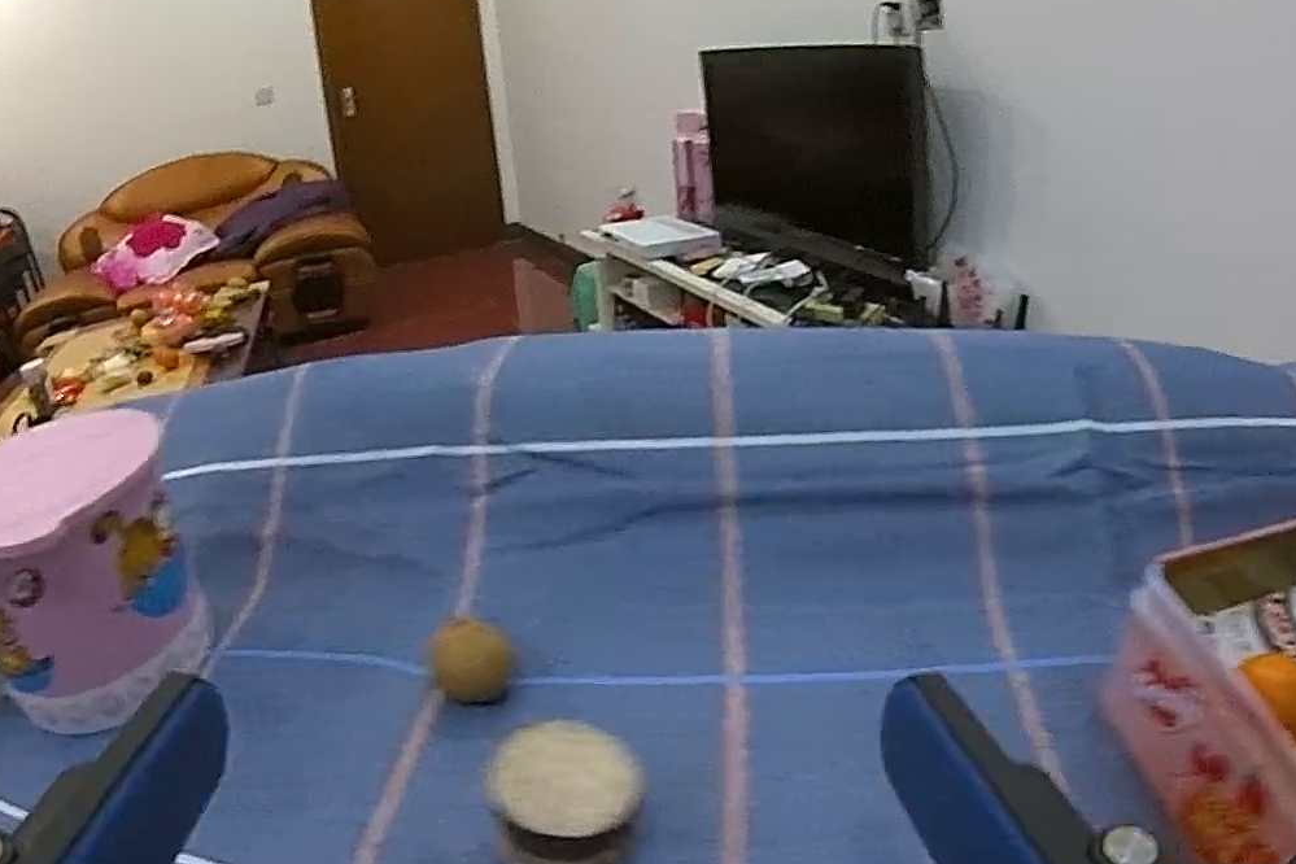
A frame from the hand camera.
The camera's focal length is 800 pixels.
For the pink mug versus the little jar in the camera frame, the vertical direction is up.
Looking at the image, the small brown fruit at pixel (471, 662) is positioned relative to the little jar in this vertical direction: up.
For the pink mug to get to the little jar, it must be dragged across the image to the right.
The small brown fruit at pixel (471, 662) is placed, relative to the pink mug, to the right in this shot.
